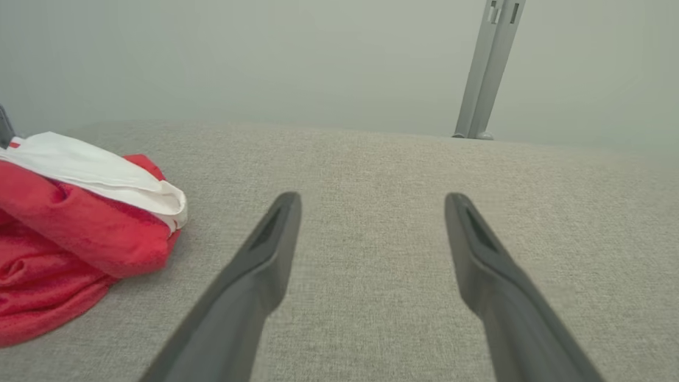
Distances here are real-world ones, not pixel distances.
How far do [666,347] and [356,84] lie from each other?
1.833ft

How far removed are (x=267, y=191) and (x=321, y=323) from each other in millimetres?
126

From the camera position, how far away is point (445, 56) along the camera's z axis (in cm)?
62.1

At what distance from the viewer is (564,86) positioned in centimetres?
65.1

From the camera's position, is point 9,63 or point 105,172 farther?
point 9,63

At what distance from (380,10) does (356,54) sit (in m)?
0.080

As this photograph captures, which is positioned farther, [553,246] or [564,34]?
[564,34]

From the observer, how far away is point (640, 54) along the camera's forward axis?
2.023 ft

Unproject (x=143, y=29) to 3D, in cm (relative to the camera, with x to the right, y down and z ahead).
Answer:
(-32.4, -26.8, 59.9)

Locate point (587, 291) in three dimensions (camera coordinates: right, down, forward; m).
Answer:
(0.173, 0.070, 0.237)

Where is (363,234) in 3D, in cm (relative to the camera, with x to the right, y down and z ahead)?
(1.9, 3.2, 26.7)

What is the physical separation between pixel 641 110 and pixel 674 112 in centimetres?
8.0

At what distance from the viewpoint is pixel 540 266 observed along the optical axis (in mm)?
255

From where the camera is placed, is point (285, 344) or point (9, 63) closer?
point (285, 344)

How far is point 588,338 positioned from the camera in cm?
20.6

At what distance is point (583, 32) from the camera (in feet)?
1.964

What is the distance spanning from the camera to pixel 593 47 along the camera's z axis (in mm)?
613

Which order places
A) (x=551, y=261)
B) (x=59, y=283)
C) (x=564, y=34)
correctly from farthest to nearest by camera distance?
(x=564, y=34) → (x=551, y=261) → (x=59, y=283)

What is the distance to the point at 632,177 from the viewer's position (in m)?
0.364

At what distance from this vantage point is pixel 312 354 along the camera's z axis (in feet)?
0.644

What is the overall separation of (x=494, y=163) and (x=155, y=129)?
358mm

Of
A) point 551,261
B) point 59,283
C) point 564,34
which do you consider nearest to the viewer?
point 59,283

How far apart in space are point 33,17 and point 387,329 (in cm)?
74.4
